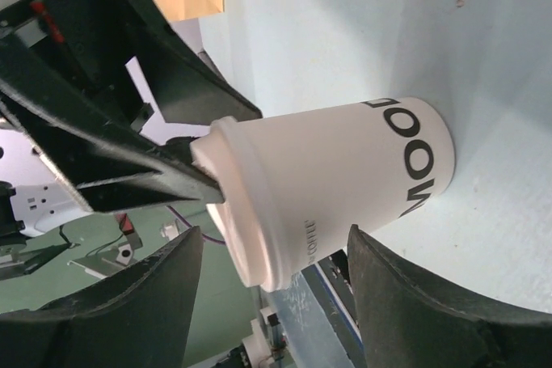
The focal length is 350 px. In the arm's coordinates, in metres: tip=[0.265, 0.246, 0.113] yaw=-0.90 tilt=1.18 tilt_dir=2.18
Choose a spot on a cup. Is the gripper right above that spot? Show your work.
Cup: at (321, 170)
Where the gripper would land: (316, 219)
Gap right in the image ≈ -0.011 m
Gap up in the image ≈ 0.018 m
Image right, in the arm's axes = (cos(yaw), sin(yaw)) = (cos(-0.90), sin(-0.90)) = (0.622, -0.783)
Image up, in the arm's axes = (-sin(yaw), cos(yaw)) = (0.783, 0.622)
Move = gap right · image right + gap up · image up = -0.011 · (0.622, -0.783) + 0.018 · (0.783, 0.622) = (0.007, 0.020) m
Target = tip + move = (0.265, 0.246) + (0.007, 0.020) = (0.272, 0.266) m
Distance to move = √(0.007² + 0.020²) = 0.021 m
Lined up (within 0.02 m)? 0.021 ≥ 0.02, so no
